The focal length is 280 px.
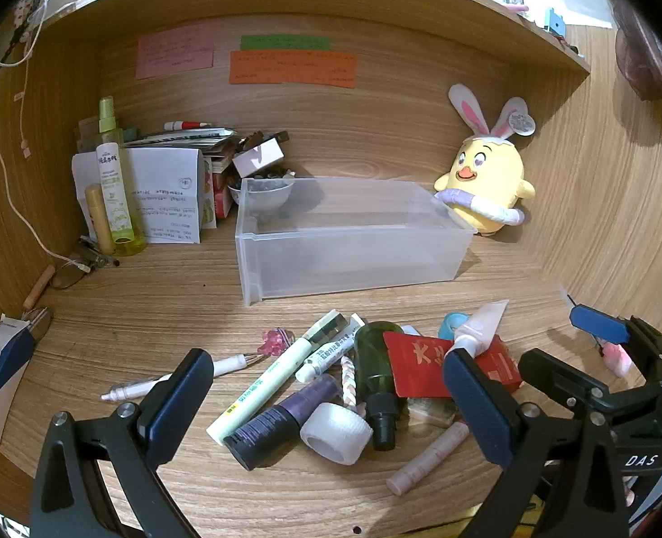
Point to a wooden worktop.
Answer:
[158, 296]

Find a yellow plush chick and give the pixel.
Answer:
(487, 179)

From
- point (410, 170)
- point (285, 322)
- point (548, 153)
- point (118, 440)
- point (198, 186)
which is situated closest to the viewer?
point (118, 440)

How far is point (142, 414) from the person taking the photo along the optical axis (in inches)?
2.38

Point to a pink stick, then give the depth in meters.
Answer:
[428, 457], 0.140 meters

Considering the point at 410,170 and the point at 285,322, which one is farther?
the point at 410,170

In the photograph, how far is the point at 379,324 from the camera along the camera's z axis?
203 millimetres

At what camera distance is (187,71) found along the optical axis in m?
0.328

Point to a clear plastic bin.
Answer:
(351, 242)

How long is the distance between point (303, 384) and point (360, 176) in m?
0.401

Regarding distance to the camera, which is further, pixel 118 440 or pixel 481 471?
pixel 481 471

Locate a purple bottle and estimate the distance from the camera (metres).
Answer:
[284,414], 0.152 metres

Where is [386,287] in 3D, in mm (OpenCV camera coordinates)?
(62, 21, 306)

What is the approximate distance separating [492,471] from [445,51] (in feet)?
1.960

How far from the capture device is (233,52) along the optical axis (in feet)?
1.073

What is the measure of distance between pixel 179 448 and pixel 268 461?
0.063 m

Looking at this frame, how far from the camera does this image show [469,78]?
0.390 metres

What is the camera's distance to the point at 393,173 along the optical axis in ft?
1.633

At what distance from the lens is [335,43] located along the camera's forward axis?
0.344 metres

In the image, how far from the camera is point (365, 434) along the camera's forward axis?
13.8 centimetres

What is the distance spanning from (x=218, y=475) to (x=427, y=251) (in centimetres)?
27.7

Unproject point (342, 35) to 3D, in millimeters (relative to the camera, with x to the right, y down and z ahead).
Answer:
(21, -384, 336)

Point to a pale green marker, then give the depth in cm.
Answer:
(279, 373), 18.8 cm
